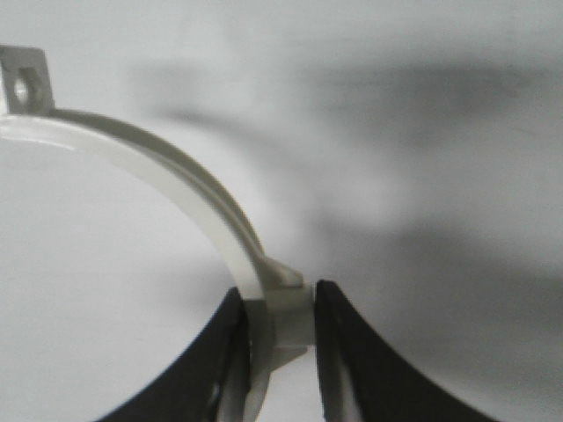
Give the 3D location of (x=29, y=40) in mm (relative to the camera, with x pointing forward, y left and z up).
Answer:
(163, 93, 60)

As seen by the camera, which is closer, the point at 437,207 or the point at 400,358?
the point at 400,358

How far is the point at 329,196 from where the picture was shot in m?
0.16

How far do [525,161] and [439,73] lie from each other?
0.142ft

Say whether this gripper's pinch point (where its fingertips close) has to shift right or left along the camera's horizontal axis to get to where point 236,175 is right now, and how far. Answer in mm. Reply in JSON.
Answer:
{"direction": "left", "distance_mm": 19}

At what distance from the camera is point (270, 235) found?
0.554 ft

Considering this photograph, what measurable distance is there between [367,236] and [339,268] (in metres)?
0.02

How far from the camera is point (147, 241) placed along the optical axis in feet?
0.57

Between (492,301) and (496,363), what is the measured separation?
0.084ft

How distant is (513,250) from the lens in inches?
6.29

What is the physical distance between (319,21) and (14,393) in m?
0.20

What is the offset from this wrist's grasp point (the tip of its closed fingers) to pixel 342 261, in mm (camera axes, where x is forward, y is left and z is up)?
(51, -22, 8)

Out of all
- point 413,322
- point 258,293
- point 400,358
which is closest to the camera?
point 400,358

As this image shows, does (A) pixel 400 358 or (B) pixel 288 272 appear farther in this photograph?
(B) pixel 288 272

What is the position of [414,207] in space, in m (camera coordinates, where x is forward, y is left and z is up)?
(0.160, -0.050, -0.002)

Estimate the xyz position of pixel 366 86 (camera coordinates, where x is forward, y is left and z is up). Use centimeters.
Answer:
(15.4, -3.1, 4.0)

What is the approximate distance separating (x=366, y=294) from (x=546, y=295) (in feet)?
0.21

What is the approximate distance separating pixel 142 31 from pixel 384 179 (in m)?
0.10

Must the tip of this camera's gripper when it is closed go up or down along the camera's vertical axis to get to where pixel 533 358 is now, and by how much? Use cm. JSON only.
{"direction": "down", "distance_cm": 2.8}

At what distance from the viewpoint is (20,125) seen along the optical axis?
10.0cm

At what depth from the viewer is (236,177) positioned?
16.6 centimetres

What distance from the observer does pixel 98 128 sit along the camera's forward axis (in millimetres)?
101

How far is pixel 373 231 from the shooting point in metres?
0.16

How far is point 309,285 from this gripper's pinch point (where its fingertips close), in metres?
0.01

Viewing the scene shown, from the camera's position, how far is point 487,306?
6.50 inches

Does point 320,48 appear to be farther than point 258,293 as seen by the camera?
Yes

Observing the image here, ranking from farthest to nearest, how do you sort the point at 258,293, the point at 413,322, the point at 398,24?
the point at 413,322 > the point at 398,24 > the point at 258,293
